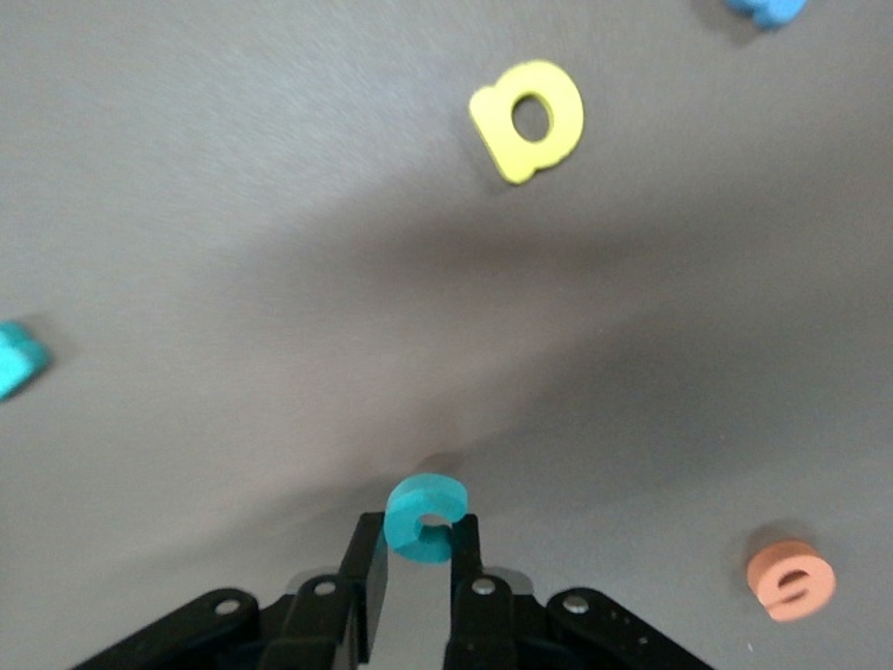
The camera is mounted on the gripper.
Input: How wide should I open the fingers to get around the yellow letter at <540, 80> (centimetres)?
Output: 2.6 centimetres.
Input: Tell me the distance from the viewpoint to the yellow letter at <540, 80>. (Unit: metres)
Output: 0.130 metres.
